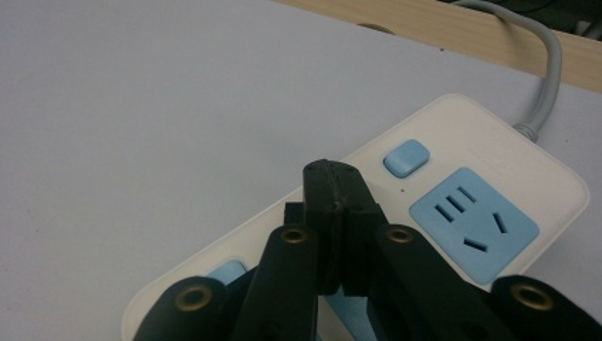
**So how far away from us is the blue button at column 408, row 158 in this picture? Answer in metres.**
About 0.122 m from the camera.

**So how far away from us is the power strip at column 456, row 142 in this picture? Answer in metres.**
About 0.128 m from the camera.

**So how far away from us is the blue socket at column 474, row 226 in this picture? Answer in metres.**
About 0.109 m from the camera.

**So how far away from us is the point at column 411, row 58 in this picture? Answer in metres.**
About 0.200 m from the camera.

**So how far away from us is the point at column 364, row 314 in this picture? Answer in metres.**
About 0.081 m from the camera.

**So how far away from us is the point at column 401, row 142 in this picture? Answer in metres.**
About 0.129 m from the camera.

